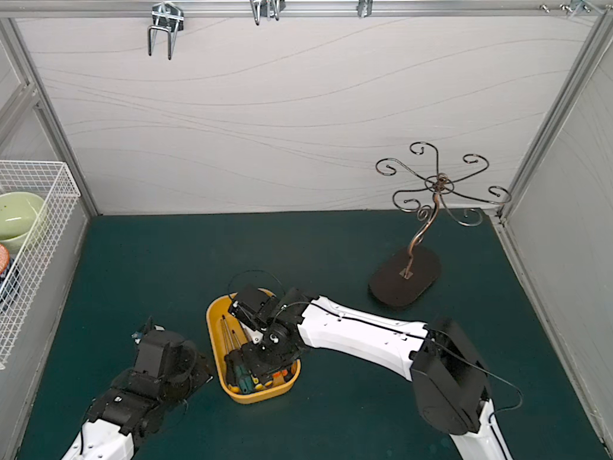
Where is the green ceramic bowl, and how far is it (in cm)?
(8, 218), 74.9 cm
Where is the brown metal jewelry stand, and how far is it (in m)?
(408, 276), 1.072 m
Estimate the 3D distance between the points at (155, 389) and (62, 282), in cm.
61.9
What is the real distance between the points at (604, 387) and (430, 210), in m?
0.511
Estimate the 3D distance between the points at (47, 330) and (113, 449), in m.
0.623
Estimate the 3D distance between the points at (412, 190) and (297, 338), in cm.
39.8
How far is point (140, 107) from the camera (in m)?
1.007
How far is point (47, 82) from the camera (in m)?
0.957
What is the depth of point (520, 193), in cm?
118.2
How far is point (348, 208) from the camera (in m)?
1.253
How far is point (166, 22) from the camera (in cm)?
80.2
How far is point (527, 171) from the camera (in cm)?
113.3
